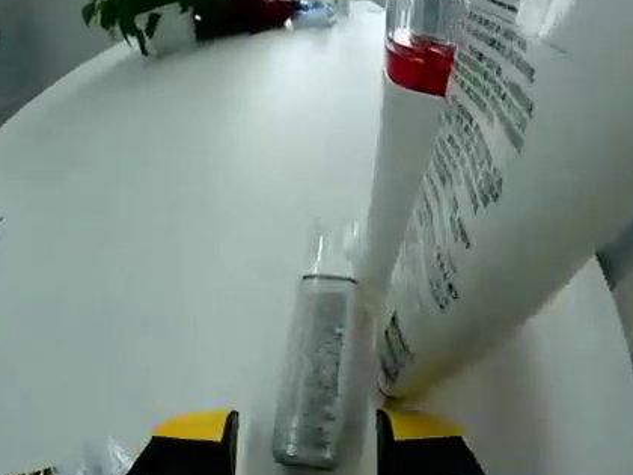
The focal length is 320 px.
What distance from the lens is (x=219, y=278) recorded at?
18.1 cm

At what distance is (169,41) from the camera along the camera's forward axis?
0.607 metres

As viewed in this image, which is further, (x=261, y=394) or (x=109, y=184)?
(x=109, y=184)

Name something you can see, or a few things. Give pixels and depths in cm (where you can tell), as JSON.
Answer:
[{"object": "potted plant", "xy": [152, 0]}, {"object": "tall white tube", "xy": [528, 162]}, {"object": "pump bottle", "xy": [413, 131], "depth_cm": 8.4}, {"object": "clear bottle", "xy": [317, 367]}, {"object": "white table", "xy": [106, 237], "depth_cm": 20.6}]

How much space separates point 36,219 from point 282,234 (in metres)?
0.260

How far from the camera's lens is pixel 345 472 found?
0.111 meters

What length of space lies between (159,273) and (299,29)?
2.407ft

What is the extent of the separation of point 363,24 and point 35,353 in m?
0.936

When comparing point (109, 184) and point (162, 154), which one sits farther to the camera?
point (162, 154)

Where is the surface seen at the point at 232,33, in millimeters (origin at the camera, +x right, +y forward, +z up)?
(-203, 691, 537)

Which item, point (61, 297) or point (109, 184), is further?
point (109, 184)

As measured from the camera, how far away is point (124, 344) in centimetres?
15.0

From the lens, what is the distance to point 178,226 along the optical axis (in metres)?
0.210

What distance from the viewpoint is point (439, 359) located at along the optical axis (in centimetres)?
6.9

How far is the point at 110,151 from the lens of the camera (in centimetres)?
29.9

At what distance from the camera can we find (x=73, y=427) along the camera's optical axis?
11.2cm

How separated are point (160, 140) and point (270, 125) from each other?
4.65 inches

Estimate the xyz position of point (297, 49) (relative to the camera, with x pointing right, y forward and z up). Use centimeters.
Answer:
(-2.8, 52.4, 35.4)
